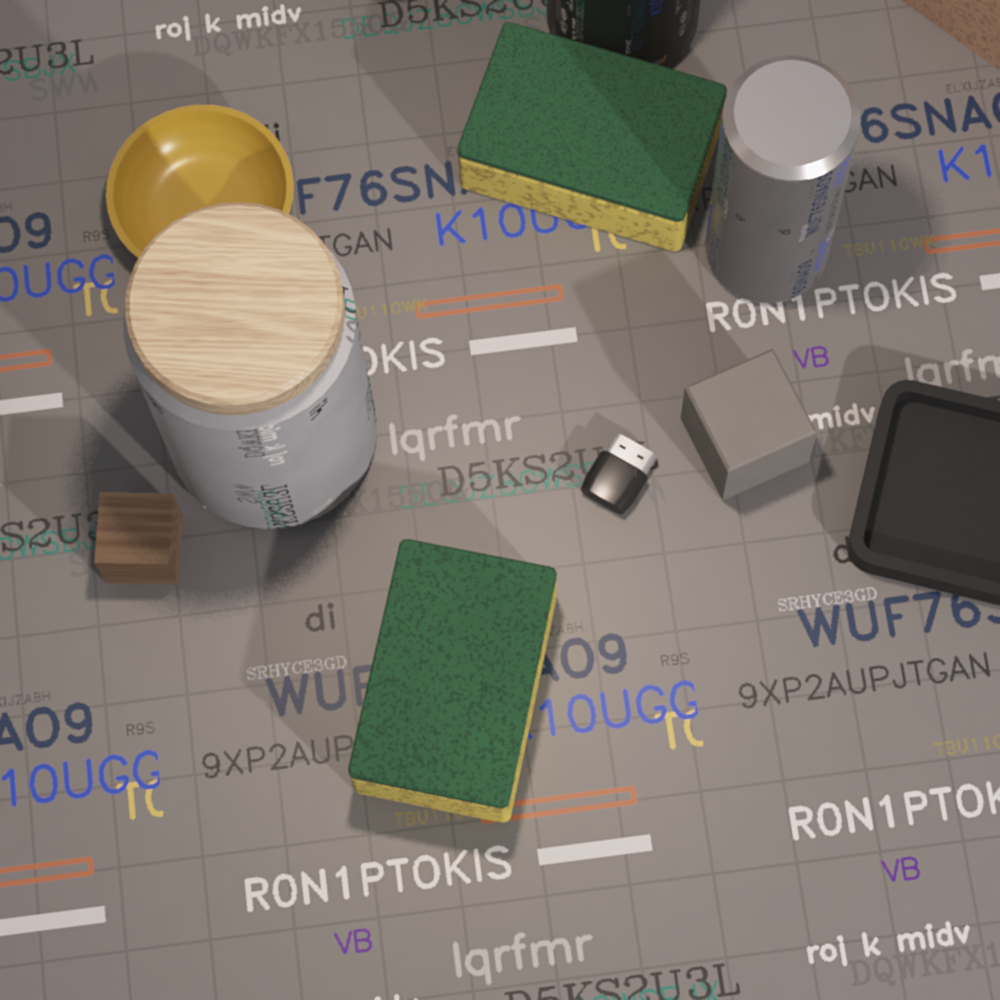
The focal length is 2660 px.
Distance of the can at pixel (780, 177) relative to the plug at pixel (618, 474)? The can at pixel (780, 177) lies at a distance from the plug at pixel (618, 474) of about 0.156 m.
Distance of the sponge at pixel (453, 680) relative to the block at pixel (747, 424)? The sponge at pixel (453, 680) lies at a distance from the block at pixel (747, 424) of about 0.159 m.
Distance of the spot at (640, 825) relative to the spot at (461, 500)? The spot at (640, 825) lies at a distance from the spot at (461, 500) of about 0.156 m.
